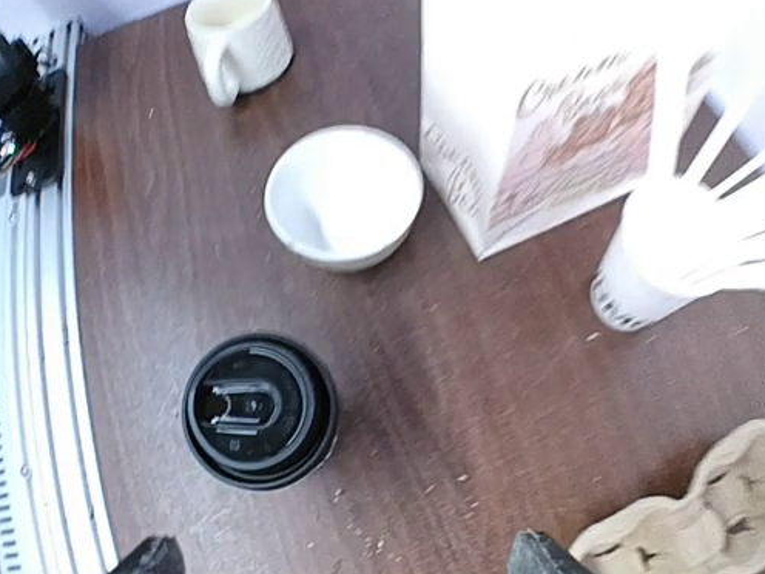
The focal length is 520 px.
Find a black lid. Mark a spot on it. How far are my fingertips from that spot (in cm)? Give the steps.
Where the fingertips would meet: at (346, 568), depth ≈ 9.2 cm
Black lid: at (259, 400), depth ≈ 27.0 cm
Forward = object depth − fingertip depth = 27.0 − 9.2 = 17.8 cm
Right of the fingertips ≈ -4.3 cm
Down from the fingertips ≈ 0.5 cm
Distance = √(forward² + right² + down²) = √(17.8² + (-4.3)² + 0.5²) = 18.3 cm
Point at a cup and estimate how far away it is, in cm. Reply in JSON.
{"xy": [235, 25], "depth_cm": 49.2}
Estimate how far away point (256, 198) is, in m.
0.465
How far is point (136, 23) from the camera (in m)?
0.607
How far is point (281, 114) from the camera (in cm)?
50.2
